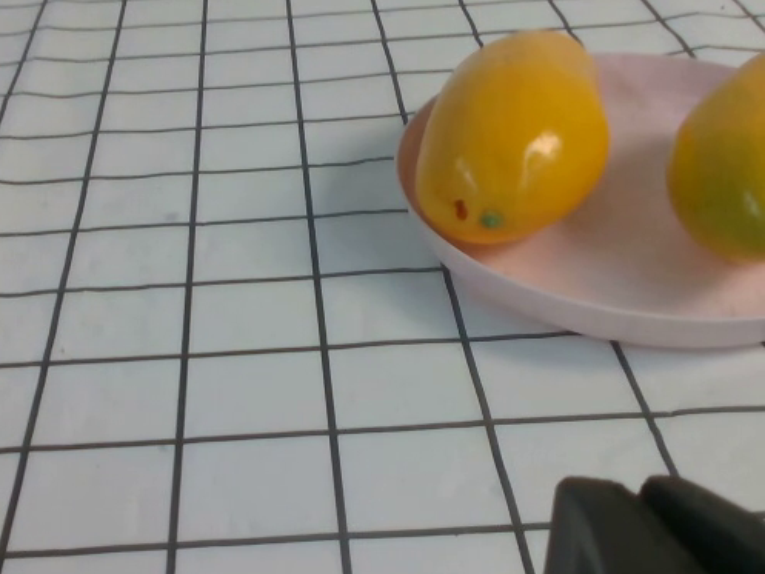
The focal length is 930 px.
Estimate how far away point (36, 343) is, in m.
0.334
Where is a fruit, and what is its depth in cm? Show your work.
Location: (513, 146)
Edge pixels: (419, 158), (604, 116)
Apparent size = √((604 - 419)² + (158 - 116)²) = 190 px
Real size ≈ 6.3 cm
Distance = focal length × real size / apparent size = 930 × 6.3 / 190 = 30.8 cm
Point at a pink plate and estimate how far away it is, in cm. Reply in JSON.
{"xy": [619, 273], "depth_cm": 33.6}
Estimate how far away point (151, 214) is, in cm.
38.9
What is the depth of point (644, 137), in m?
0.399
